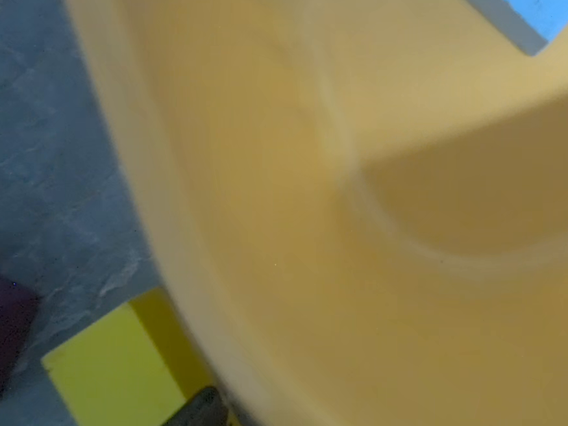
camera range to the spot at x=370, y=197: 4.3 in
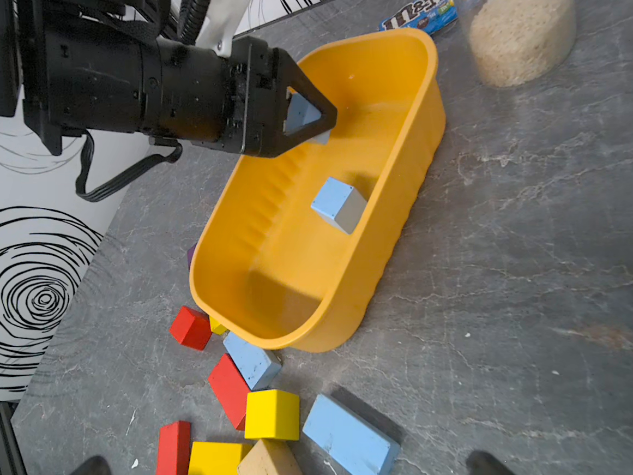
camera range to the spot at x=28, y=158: 23.5 in
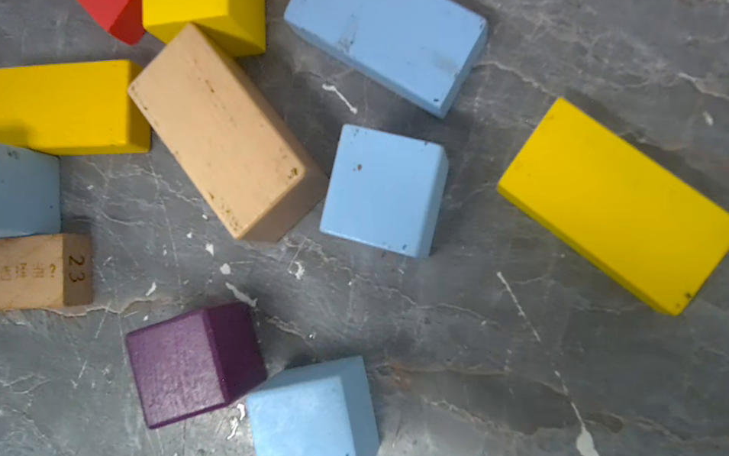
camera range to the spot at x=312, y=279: 7.0 in
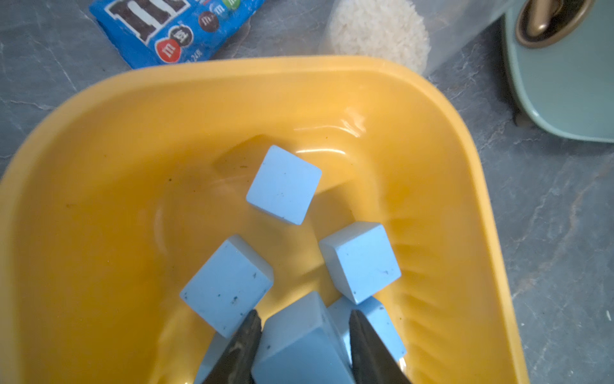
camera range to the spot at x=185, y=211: 4.8 in
